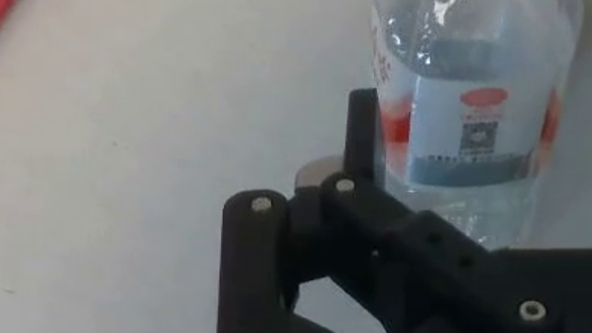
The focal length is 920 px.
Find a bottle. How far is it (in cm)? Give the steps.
Location: (479, 9)
Endpoints: (374, 52), (573, 52)
Span in the image = 573 - 374 = 199 px
Real span: about 6.0 cm
Depth = focal length * real span / span in the image = 920 * 6.0 / 199 = 27.7 cm
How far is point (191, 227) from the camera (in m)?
0.41
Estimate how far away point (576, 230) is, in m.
0.42
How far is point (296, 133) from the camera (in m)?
0.37
